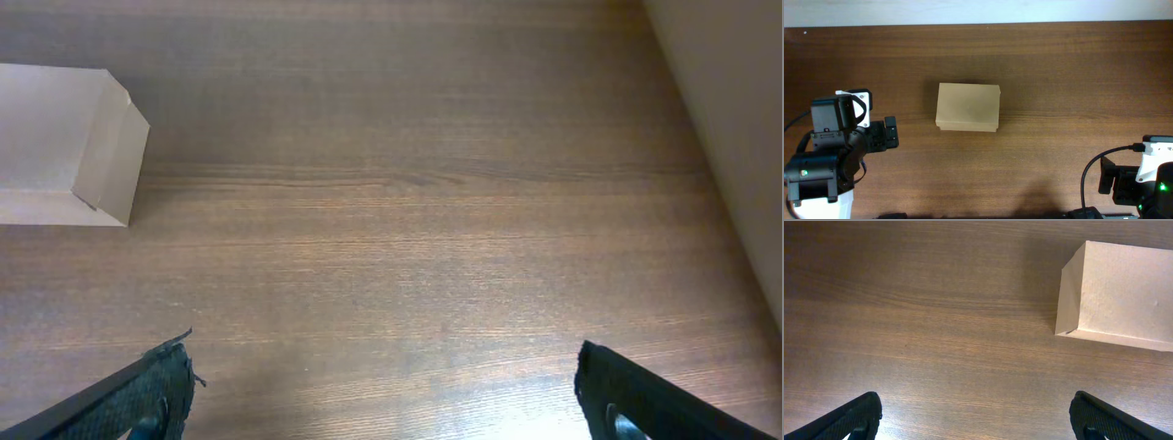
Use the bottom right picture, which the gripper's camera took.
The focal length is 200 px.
tool tip to the container at pixel (x=1121, y=293) along axis (centimeters): 20
the container at pixel (x=1121, y=293) left or right of hand: right
